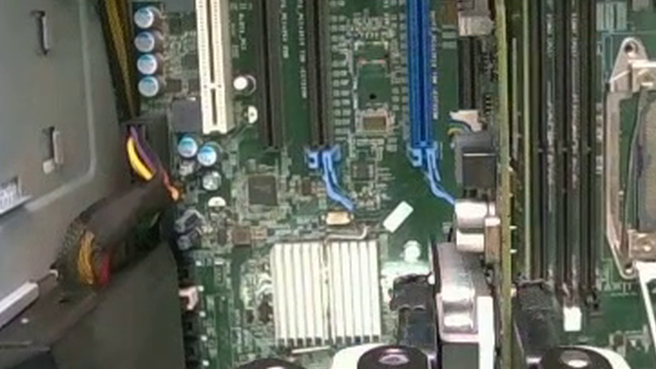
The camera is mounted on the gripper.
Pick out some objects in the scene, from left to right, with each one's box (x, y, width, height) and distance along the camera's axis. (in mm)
black cable bundle: [56, 181, 116, 107]; 229 mm
silver heatsink: [270, 239, 112, 108]; 297 mm

